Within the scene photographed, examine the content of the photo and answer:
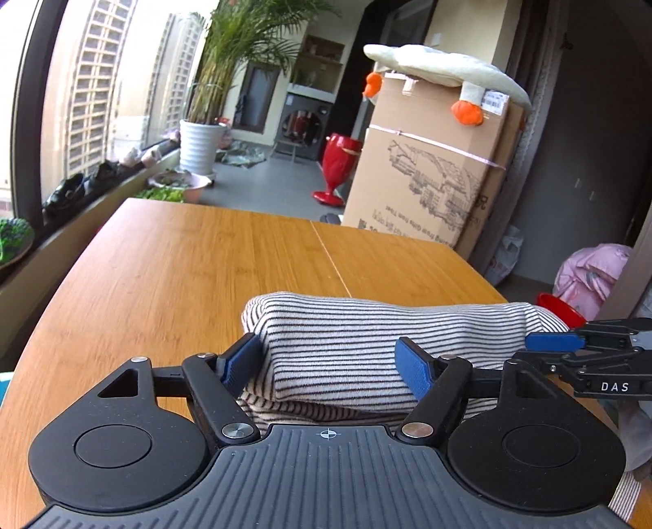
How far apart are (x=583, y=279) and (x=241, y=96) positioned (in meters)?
3.89

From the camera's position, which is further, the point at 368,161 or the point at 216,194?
the point at 216,194

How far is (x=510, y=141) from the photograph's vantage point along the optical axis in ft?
2.22

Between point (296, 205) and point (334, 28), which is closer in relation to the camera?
point (296, 205)

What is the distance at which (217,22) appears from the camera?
1.38 m

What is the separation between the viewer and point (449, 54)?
2.125ft

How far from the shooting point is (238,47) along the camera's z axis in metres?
1.51

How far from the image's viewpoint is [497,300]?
38.8cm

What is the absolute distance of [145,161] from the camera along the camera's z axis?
1.37 m

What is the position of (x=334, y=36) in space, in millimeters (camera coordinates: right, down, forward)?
(107, -3127, 3220)

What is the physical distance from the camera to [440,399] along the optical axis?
2.87 inches

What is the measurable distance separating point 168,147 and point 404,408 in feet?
7.22

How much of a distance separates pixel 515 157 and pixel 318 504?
148.9cm

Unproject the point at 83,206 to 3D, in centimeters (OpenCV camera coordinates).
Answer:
(-90.4, -23.0, 84.6)

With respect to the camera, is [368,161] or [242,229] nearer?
[242,229]

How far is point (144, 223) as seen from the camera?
301 mm

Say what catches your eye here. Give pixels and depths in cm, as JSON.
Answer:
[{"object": "striped garment", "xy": [366, 337], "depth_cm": 15.3}, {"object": "big cardboard box", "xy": [432, 180], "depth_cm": 81.9}, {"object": "plush goose", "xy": [445, 73], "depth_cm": 63.8}, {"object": "wooden desk", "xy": [196, 259], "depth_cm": 27.3}]

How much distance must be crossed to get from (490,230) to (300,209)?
121.6 cm
